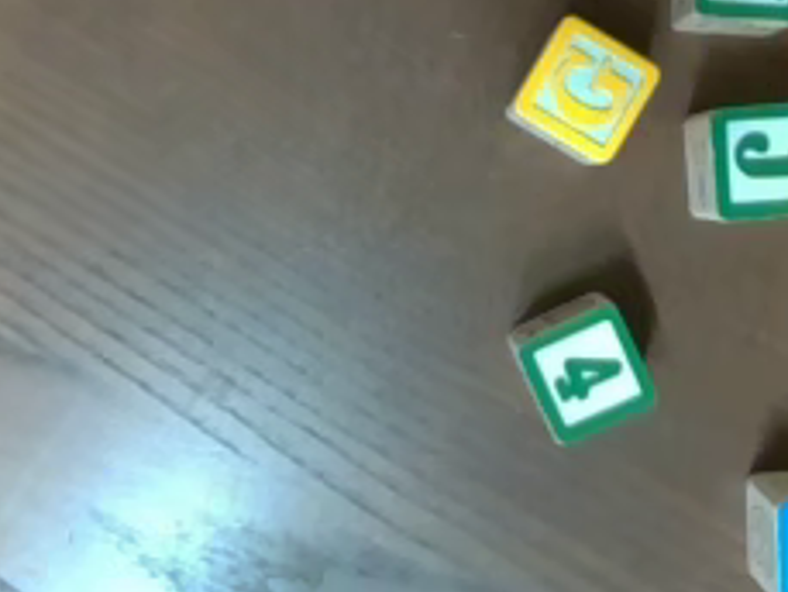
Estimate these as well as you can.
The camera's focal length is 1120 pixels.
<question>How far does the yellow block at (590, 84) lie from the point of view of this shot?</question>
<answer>approx. 30.0 cm</answer>
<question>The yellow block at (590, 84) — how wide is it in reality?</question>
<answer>approx. 3.0 cm</answer>
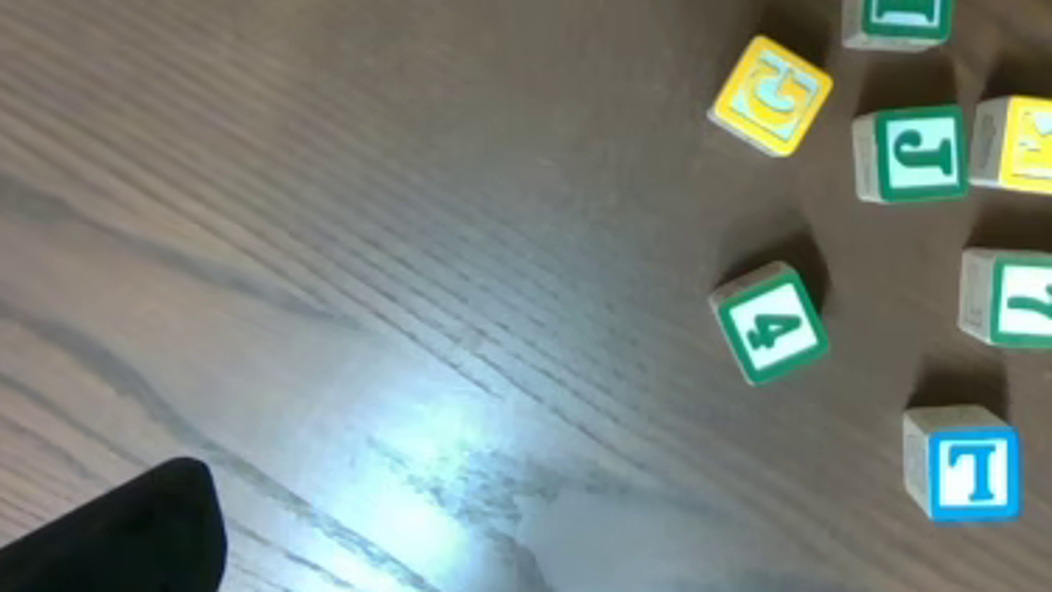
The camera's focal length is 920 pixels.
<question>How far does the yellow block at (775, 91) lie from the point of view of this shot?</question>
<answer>approx. 29.8 cm</answer>
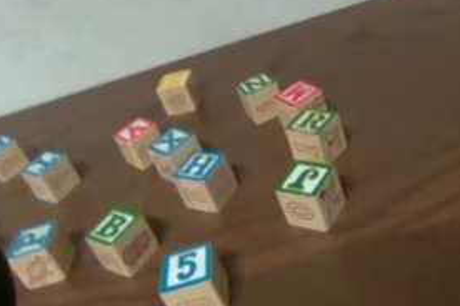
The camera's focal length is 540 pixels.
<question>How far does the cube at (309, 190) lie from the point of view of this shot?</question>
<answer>approx. 32.5 cm</answer>
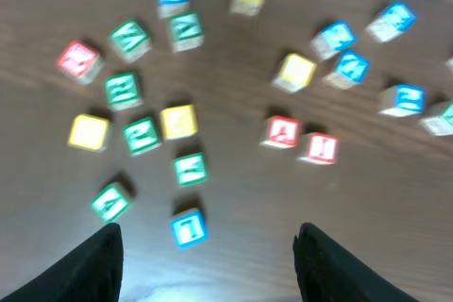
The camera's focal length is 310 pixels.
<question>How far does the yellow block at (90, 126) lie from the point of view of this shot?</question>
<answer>approx. 31.2 cm</answer>
